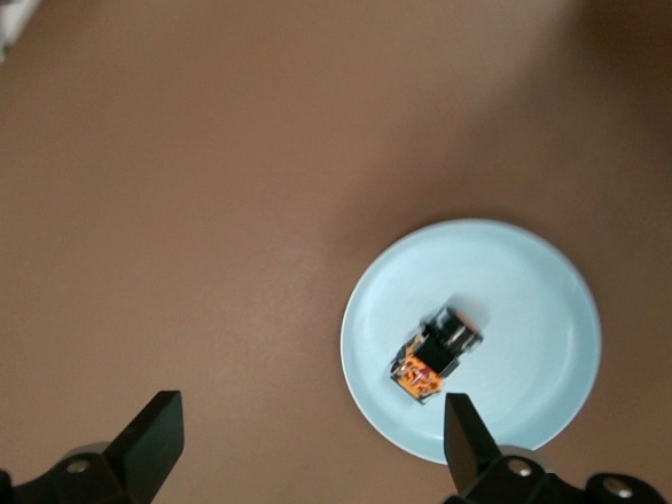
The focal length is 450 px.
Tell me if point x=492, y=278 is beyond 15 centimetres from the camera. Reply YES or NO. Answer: YES
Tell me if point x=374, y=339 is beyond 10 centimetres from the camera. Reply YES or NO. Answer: YES
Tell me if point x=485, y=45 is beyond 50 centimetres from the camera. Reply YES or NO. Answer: NO
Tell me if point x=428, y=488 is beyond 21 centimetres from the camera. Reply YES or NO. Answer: YES
